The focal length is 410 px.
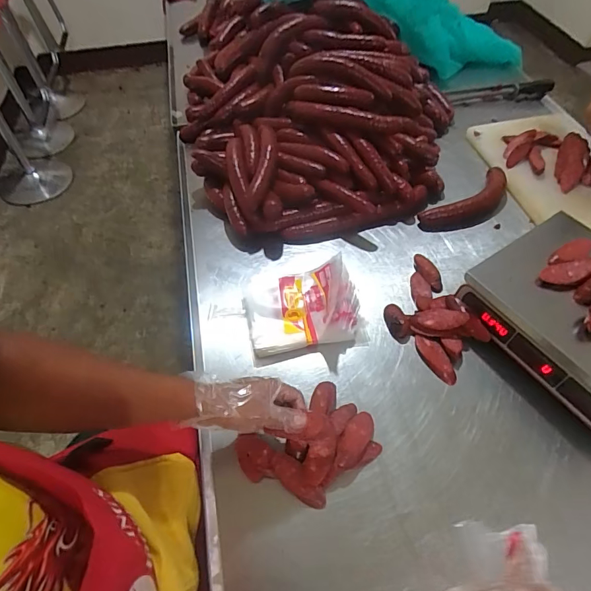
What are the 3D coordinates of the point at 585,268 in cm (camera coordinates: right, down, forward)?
(47.8, -4.4, 66.5)

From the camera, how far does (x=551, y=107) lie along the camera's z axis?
1137mm

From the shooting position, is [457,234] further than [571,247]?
Yes

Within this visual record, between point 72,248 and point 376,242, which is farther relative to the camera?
point 72,248

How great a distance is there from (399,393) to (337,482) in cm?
18.4

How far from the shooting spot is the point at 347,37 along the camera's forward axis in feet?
3.49

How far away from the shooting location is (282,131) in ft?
3.22

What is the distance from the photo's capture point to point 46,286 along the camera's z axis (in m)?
1.84

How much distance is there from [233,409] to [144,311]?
136.1 centimetres

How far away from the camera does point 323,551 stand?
553mm

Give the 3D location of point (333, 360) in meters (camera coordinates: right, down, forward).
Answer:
(0.069, 0.115, 0.718)

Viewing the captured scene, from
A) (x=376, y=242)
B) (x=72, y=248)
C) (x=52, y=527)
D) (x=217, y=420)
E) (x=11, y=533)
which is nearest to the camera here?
(x=11, y=533)

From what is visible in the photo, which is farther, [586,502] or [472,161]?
[472,161]

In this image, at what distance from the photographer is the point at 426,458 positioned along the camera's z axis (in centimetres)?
62.2

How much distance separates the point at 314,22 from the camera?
1095 millimetres

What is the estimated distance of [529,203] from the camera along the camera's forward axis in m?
0.95

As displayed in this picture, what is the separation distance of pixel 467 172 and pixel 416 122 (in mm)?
175

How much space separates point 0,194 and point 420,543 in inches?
95.11

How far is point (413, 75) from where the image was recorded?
3.489 feet

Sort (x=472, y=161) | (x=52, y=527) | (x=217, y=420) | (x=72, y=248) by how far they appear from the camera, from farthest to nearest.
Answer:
(x=72, y=248)
(x=472, y=161)
(x=217, y=420)
(x=52, y=527)

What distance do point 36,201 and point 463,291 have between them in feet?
7.09

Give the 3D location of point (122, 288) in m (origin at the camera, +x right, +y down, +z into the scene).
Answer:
(-0.744, -0.025, 1.787)

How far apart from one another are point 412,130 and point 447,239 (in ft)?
0.92
